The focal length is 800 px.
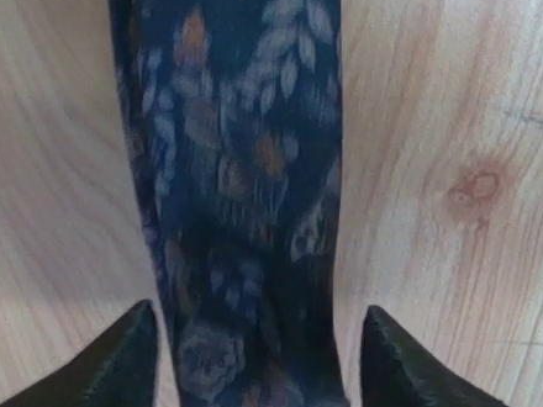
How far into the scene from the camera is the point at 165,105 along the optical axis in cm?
12.3

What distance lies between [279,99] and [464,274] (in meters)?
0.07

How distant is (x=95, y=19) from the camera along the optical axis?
136 mm

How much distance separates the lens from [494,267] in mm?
170

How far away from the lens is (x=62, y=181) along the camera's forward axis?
0.505ft

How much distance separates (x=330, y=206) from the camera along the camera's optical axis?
141 mm

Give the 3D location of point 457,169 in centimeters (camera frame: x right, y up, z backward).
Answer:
(3.6, 0.6, -15.6)

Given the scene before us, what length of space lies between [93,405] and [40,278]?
0.251ft

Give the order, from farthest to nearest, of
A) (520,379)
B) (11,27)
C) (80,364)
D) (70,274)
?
(520,379) > (70,274) > (11,27) > (80,364)

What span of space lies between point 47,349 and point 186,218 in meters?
0.07

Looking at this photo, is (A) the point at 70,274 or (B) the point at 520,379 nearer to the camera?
(A) the point at 70,274

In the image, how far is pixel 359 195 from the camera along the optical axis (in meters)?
0.16

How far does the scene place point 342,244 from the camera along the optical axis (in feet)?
0.54

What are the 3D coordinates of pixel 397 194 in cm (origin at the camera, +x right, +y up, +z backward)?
(2.5, 0.2, -15.9)

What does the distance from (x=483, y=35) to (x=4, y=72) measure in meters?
0.08

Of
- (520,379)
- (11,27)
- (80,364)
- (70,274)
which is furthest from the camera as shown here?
(520,379)

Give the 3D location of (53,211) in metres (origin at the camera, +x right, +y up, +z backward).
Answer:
(-0.043, -0.002, -0.157)

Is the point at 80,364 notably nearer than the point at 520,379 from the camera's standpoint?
Yes

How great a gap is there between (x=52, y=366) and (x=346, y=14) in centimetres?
10.3

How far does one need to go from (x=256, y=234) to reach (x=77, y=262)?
0.156 feet

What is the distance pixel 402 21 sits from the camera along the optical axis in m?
0.14

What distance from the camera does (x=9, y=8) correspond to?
0.442 feet

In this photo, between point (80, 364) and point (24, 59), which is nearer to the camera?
point (80, 364)
